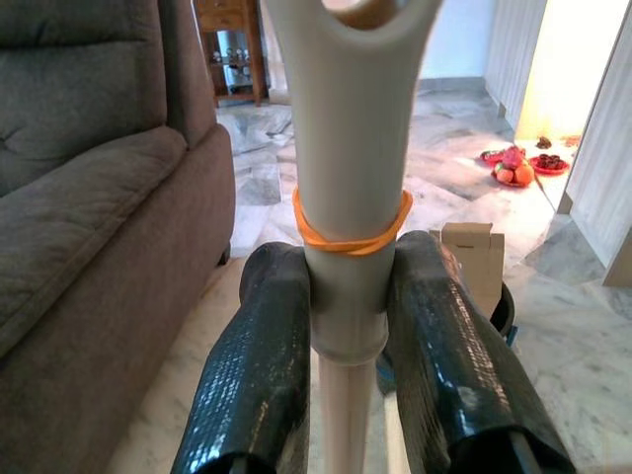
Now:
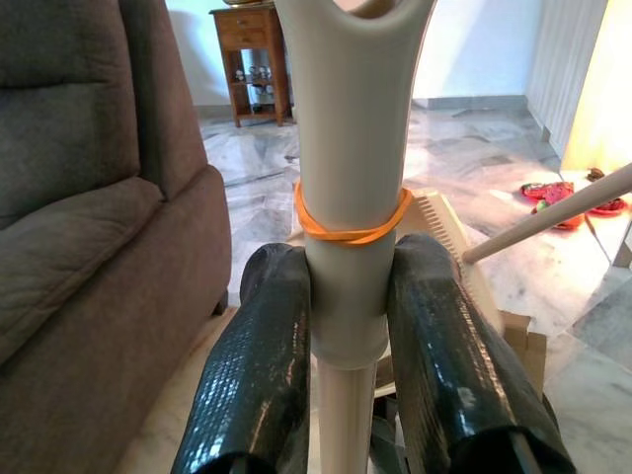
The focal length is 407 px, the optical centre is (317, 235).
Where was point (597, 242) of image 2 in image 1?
[545, 195]
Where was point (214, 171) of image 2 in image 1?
[223, 129]
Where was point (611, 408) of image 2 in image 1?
[554, 312]
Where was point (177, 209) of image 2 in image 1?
[198, 157]
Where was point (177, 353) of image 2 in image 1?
[199, 283]
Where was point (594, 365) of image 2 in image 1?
[542, 285]
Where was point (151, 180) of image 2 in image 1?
[177, 129]
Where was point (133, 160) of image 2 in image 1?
[163, 111]
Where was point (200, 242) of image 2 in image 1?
[216, 188]
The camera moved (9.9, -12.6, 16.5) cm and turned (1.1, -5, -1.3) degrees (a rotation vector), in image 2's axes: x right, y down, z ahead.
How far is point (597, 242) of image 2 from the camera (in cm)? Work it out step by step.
In image 1: (545, 195)
Lens distortion: small
Without the rotation = (545, 195) rotated by (-1.1, 5, 1.3) degrees = (595, 207)
Parallax in y = 207 - 242 = -35 px
Pixels from centre = 207 - 235 = -28 px
Depth = (focal length * move down - pixels from centre * move ahead) / parallax = (407 * (-12.6) - (-28) * 16.5) / (-35) = (-5128.2 - (-462)) / (-35) = -4666.2 / (-35) = 133.3 cm
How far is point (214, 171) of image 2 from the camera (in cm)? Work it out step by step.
In image 1: (223, 129)
Lens distortion: small
Without the rotation = (223, 129) rotated by (-1.1, 5, 1.3) degrees = (262, 137)
Parallax in x = 262 - 214 = 48 px
Pixels from centre = 262 - 317 = -55 px
Depth = (focal length * move right - pixels from centre * move ahead) / parallax = (407 * 9.9 - (-55) * 16.5) / 48 = (4029.3 - (-907.5)) / 48 = 4936.8 / 48 = 102.9 cm
